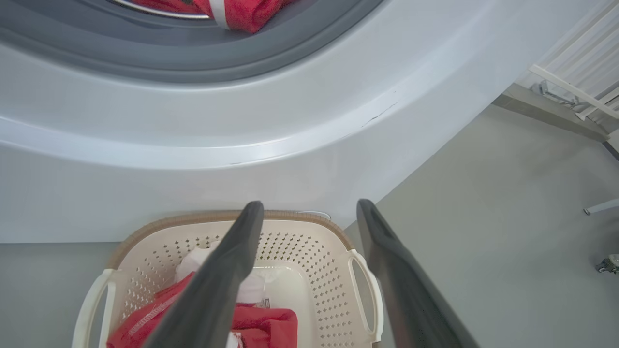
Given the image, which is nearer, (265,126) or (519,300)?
(265,126)

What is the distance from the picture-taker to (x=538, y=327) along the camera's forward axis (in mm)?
556

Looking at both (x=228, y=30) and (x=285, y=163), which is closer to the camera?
(x=228, y=30)

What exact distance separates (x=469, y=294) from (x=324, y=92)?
600 mm

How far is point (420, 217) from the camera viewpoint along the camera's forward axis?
2.084 ft

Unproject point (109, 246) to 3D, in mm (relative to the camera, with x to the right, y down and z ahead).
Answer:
(-322, 95, 361)

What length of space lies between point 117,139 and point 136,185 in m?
0.054

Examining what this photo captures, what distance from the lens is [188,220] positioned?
0.955ft

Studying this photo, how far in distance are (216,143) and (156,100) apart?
0.206 feet

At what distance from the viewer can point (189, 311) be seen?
5.7 centimetres

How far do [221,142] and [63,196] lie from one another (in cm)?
18.1

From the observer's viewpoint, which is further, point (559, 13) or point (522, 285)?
point (522, 285)

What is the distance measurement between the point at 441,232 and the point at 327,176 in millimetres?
494

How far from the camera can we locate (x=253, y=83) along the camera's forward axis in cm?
19.1

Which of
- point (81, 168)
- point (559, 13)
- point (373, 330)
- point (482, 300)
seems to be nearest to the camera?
point (559, 13)

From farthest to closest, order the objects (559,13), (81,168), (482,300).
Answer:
(482,300) > (81,168) > (559,13)

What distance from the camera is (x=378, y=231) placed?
8.2 centimetres

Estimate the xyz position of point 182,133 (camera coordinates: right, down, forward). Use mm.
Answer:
(-120, -50, 216)

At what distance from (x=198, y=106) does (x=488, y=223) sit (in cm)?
85.1

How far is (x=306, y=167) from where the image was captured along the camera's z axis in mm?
269

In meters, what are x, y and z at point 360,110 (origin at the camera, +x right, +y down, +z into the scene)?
(0.047, -0.073, 0.223)

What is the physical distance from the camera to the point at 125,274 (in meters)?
0.253

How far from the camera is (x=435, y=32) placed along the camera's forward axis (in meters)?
0.177
